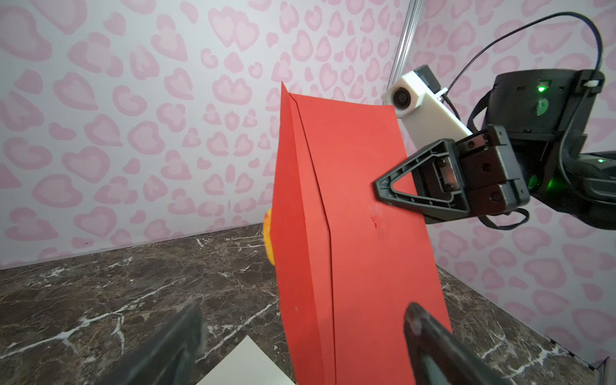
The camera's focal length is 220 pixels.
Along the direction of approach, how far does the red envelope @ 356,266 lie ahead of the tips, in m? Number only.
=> 0.043
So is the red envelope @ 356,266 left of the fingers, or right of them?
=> right
